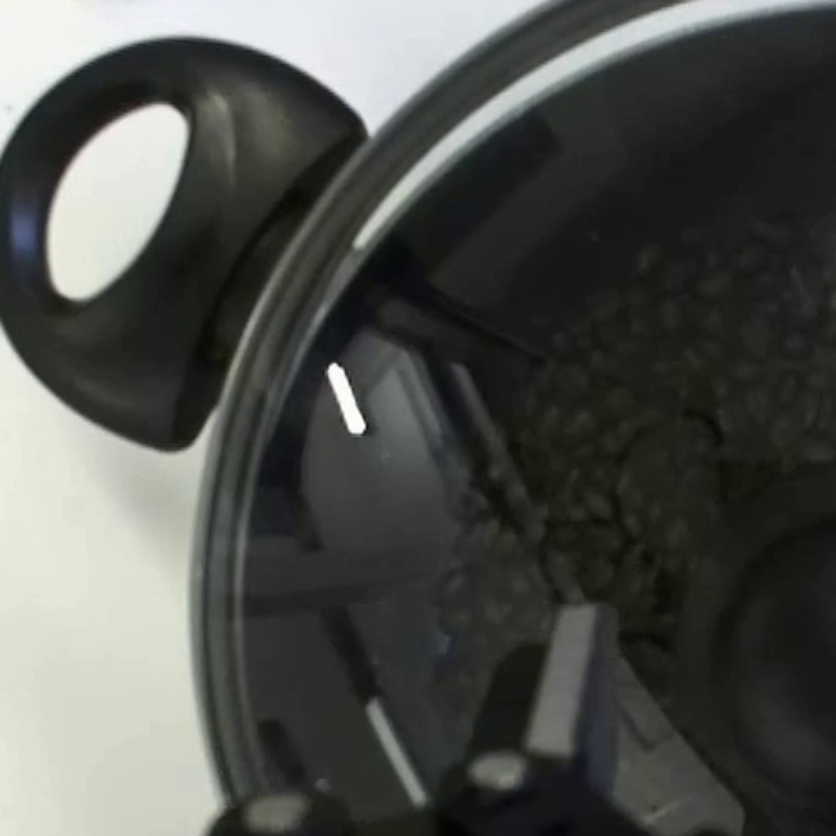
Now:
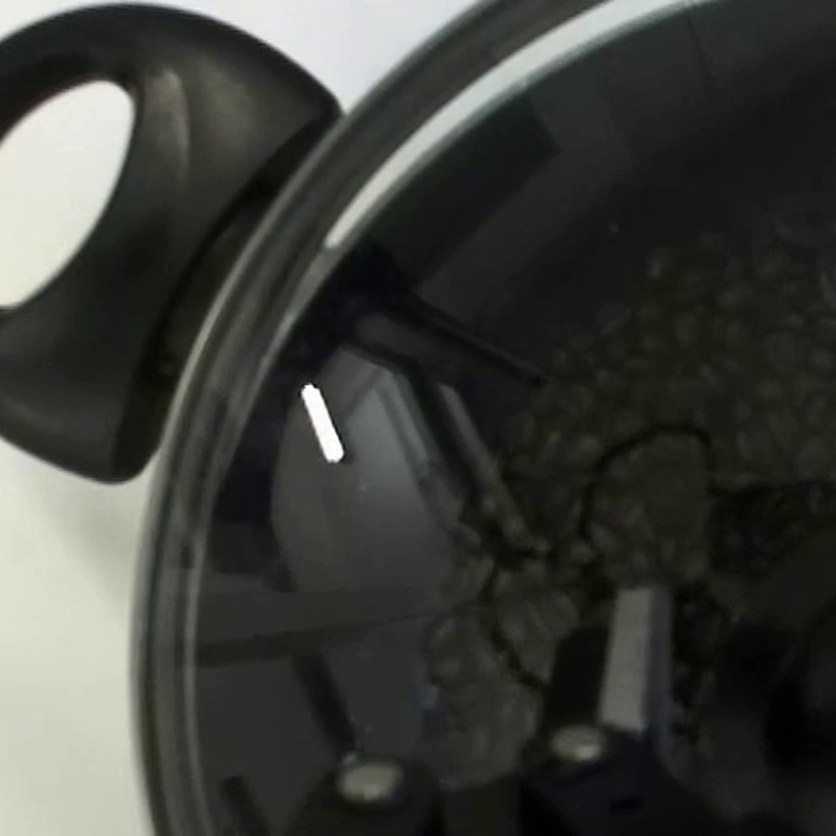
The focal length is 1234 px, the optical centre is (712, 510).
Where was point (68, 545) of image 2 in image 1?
[120, 510]
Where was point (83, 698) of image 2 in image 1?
[135, 646]
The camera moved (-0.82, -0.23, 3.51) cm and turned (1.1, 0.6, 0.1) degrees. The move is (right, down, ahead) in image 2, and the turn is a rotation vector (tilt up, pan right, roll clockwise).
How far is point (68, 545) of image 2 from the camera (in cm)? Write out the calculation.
Same point in image 1: (120, 510)
Lens distortion: small
Corrected for the turn = (120, 510) rotated by (-1.1, -0.6, -0.1) degrees = (104, 535)
Shift in x = 104 - 68 = 36 px
Pixels from centre = 104 - 712 = -608 px
Depth = (focal length × move right - pixels from centre × move ahead) / shift = (1234 × (-0.82) - (-608) × 3.51) / 36 = (-1011.88 - (-2134.08)) / 36 = 1122.2 / 36 = 31.2 cm
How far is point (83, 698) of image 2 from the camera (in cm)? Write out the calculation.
Same point in image 1: (135, 646)
Lens distortion: small
Corrected for the turn = (135, 646) rotated by (-1.1, -0.6, -0.1) degrees = (118, 672)
Shift in x = 118 - 83 = 35 px
Pixels from centre = 118 - 712 = -594 px
Depth = (focal length × move right - pixels from centre × move ahead) / shift = (1234 × (-0.82) - (-594) × 3.51) / 35 = (-1011.88 - (-2084.94)) / 35 = 1073.06 / 35 = 30.7 cm
